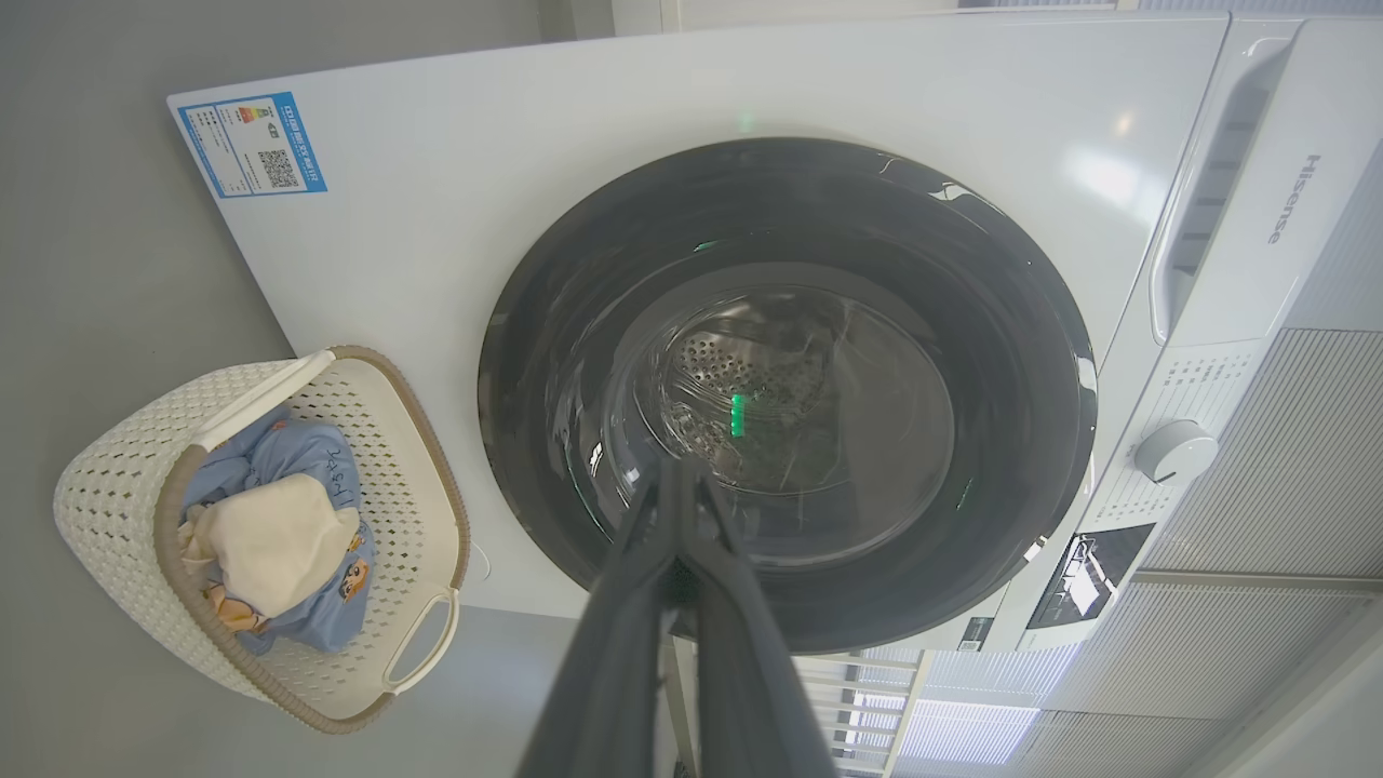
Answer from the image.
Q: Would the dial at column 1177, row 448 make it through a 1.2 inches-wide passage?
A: no
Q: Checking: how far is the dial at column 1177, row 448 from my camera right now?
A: Roughly 15 inches.
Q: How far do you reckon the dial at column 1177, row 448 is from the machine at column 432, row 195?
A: I'd say 23 inches.
